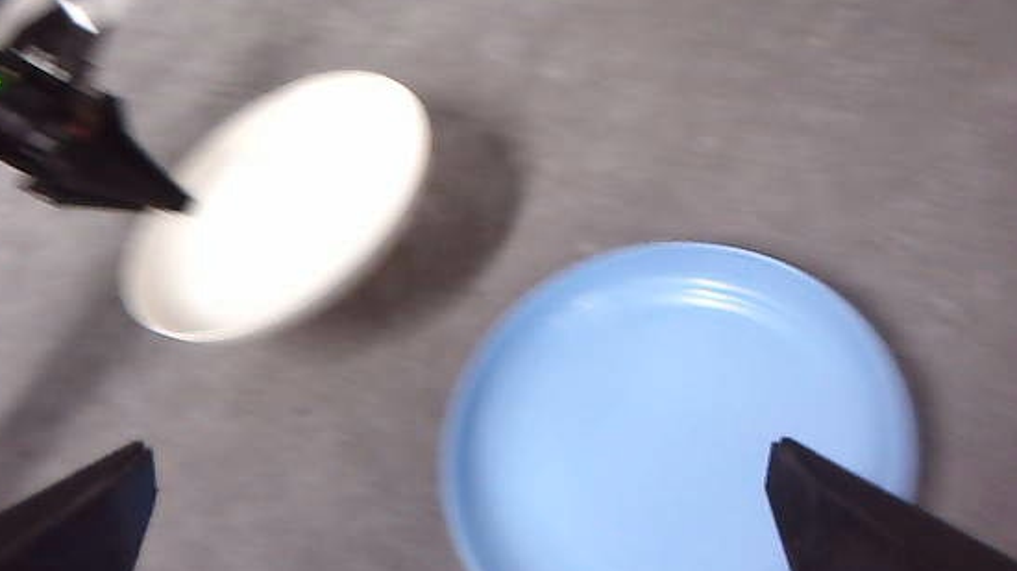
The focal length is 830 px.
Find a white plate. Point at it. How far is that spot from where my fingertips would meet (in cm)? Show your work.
Where the fingertips would meet: pixel (467, 467), depth ≈ 12.3 cm
White plate: pixel (304, 185), depth ≈ 51.7 cm
Ahead = object depth - fingertip depth = 51.7 - 12.3 = 39.4 cm
Right of the fingertips ≈ -9.8 cm
Down from the fingertips ≈ -8.0 cm
Total distance = sqrt(ahead^2 + right^2 + down^2) = sqrt(39.4^2 + (-9.8)^2 + (-8.0)^2) = 41.4 cm
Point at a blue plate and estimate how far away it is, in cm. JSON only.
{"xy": [624, 403], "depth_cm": 40.0}
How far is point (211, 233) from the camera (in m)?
0.513
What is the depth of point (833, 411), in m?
0.365
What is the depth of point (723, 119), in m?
0.470
